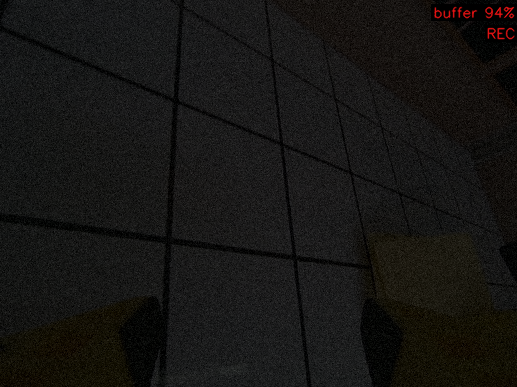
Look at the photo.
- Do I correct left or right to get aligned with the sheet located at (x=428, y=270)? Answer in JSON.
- {"result": "right"}
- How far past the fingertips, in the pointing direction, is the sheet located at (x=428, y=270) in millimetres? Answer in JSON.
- {"result_mm": 143}
